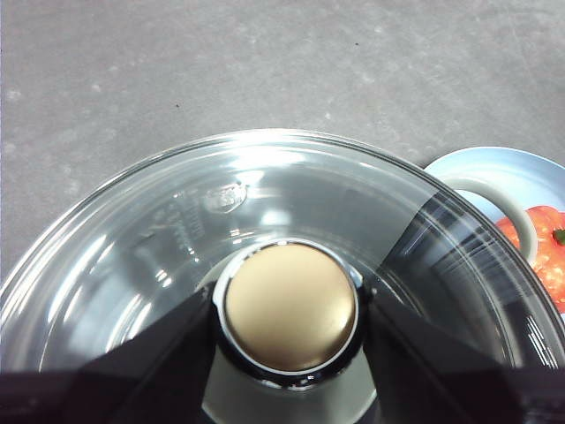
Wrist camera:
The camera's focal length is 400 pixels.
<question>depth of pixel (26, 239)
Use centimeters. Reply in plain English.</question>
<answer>Seen from the camera, pixel (26, 239) lies at a depth of 33.5 cm.</answer>
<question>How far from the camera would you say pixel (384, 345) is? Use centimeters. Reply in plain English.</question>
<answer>From where the picture was taken, pixel (384, 345) is about 9.9 cm away.</answer>
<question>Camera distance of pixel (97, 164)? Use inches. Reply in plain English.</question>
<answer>Along the camera's viewing axis, pixel (97, 164) is 14.7 in out.</answer>
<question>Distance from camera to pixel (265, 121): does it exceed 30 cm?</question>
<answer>yes</answer>
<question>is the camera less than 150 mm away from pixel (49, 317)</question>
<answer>no</answer>
